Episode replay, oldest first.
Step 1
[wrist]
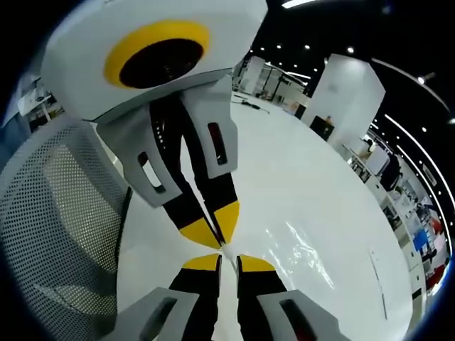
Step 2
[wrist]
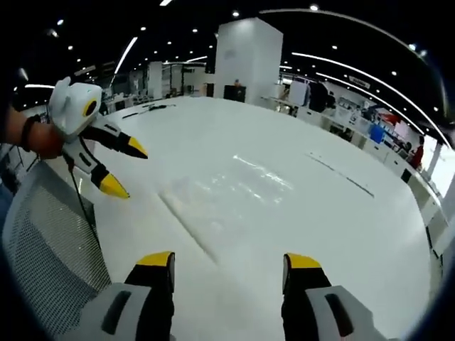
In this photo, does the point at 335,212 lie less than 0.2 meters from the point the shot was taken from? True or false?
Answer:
false
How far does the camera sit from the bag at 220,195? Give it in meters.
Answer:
about 0.268 meters
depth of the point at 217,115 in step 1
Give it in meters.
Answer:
about 0.079 meters
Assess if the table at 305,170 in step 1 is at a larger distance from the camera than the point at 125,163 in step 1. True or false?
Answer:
true
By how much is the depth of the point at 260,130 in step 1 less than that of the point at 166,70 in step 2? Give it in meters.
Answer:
2.993 meters
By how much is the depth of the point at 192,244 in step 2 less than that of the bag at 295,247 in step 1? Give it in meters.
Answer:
0.040 meters
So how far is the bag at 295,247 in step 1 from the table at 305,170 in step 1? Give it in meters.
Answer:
about 0.318 meters
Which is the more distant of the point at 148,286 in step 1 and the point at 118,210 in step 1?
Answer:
the point at 118,210 in step 1
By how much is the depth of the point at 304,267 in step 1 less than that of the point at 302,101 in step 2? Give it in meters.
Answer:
1.647 meters
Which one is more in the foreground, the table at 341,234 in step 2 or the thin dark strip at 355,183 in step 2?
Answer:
the table
